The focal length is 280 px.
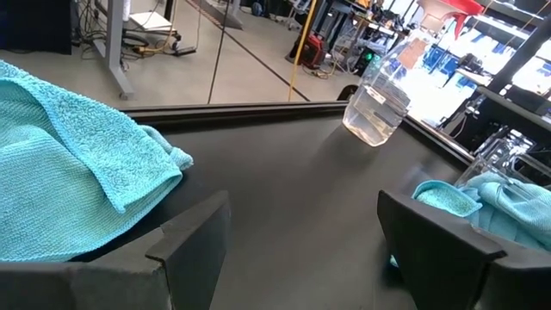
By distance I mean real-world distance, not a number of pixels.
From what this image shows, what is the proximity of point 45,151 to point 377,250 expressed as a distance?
1.045 feet

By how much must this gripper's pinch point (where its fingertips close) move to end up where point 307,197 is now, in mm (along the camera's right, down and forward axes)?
(27, 30, 233)

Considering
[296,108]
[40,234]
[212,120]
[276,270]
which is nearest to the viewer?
[40,234]

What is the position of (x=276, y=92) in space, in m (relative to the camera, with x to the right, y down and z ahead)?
(-0.011, -0.663, 2.835)

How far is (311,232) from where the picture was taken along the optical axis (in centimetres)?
29.8

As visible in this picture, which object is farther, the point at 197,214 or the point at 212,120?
the point at 212,120

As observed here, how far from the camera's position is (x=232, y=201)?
0.289 meters

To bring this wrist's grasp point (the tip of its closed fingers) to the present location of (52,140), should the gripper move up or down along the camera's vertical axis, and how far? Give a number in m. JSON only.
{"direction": "up", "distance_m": 0.031}

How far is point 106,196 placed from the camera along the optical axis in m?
0.204

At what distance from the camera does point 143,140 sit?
0.238m

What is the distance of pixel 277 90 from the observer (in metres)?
2.867

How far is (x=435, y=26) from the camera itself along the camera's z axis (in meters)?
0.437

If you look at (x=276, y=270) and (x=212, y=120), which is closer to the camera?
(x=276, y=270)

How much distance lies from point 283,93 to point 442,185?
103.65 inches

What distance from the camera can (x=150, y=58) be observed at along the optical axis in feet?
7.580

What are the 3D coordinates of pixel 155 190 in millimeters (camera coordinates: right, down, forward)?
(-100, 27, 226)

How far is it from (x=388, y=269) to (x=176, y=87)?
6.918ft

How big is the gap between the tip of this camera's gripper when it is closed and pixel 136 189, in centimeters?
15.4

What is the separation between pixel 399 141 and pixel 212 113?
446 millimetres

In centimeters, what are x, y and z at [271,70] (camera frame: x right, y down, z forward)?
(-7.1, -100.2, 318.6)

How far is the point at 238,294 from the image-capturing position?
0.214 meters

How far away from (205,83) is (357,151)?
2.087m

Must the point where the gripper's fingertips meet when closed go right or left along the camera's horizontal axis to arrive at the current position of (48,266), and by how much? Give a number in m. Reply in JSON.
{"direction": "left", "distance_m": 0.040}

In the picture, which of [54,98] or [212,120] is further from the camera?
[212,120]

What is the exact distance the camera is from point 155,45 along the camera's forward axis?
2.466 metres

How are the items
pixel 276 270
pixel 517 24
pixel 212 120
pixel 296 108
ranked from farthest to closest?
pixel 517 24 > pixel 296 108 > pixel 212 120 > pixel 276 270

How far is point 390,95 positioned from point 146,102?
1.693m
